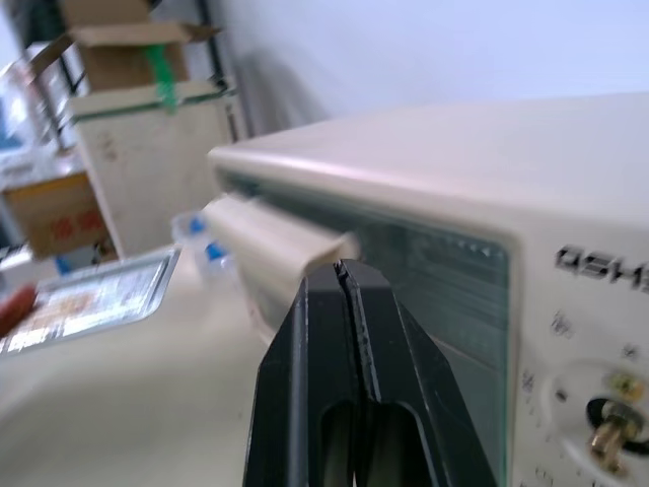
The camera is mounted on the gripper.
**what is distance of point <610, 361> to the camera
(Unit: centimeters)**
11.5 centimeters

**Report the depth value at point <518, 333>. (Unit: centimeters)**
13.7 centimeters

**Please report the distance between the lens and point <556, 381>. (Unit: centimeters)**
13.2 centimeters

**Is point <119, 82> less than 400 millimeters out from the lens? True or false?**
false

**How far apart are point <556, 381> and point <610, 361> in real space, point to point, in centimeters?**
2.2 centimeters

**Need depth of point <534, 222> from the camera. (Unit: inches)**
4.3 inches

